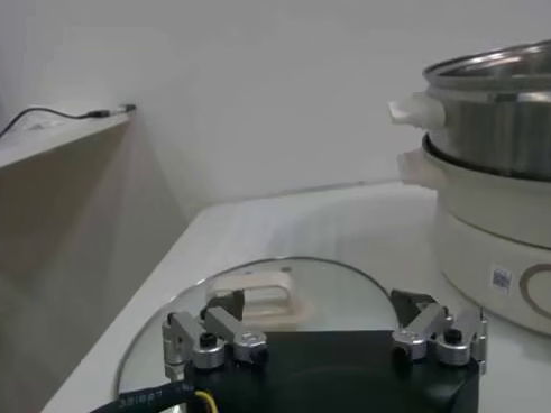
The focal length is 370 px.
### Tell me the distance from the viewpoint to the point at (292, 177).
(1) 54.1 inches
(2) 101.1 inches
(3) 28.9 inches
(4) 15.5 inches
3

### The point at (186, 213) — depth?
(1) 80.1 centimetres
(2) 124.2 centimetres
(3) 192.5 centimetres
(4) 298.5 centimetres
1

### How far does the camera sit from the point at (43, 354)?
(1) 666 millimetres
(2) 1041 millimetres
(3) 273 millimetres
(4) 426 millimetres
2

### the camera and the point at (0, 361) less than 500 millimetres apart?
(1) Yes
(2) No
2

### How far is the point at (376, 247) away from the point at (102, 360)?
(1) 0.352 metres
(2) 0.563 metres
1

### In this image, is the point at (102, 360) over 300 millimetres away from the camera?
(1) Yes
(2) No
1

